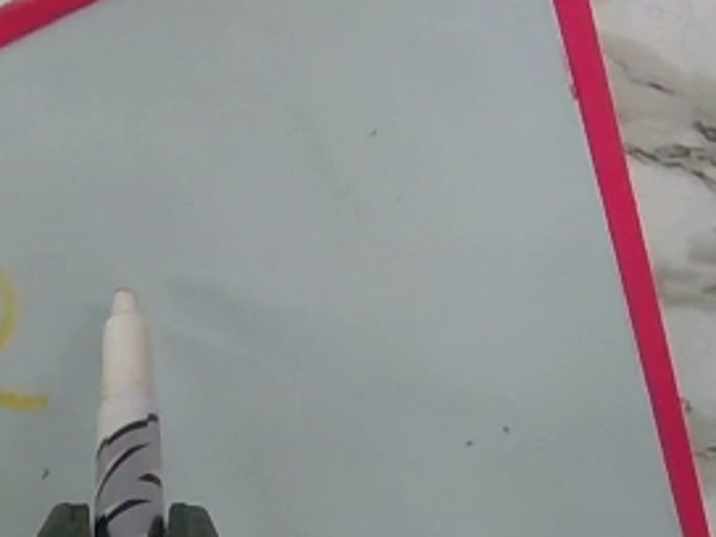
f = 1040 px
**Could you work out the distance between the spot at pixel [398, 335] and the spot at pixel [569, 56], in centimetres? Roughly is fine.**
6

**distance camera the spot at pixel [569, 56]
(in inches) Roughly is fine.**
8

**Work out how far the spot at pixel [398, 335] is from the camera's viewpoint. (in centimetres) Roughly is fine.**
22

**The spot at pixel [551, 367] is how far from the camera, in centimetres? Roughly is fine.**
23

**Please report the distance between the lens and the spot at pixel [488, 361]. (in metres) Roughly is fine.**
0.23

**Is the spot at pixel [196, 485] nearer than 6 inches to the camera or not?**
no

